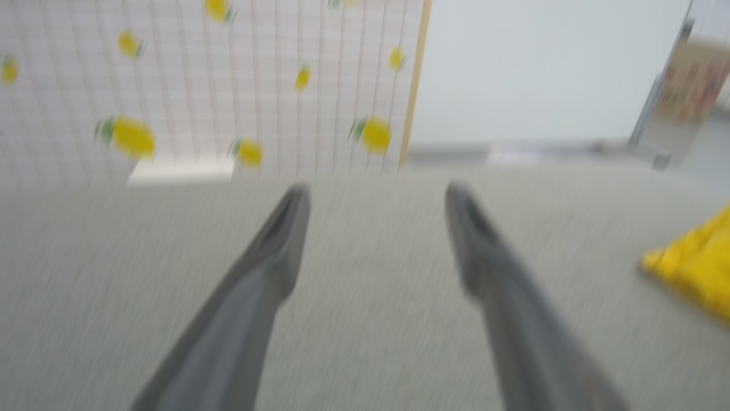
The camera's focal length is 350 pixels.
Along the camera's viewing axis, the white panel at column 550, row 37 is 1.089 m out.
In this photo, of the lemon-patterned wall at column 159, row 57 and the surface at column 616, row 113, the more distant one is the surface at column 616, row 113.
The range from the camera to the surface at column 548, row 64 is 1.142 m.
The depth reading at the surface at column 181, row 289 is 0.241 m.
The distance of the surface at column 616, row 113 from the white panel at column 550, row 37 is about 0.519 m.
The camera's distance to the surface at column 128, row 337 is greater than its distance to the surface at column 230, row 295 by 0.136 m.
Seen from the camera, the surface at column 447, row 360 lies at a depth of 0.216 m.
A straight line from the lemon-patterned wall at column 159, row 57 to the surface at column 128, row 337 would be 0.689 m long.
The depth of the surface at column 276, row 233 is 0.091 m.
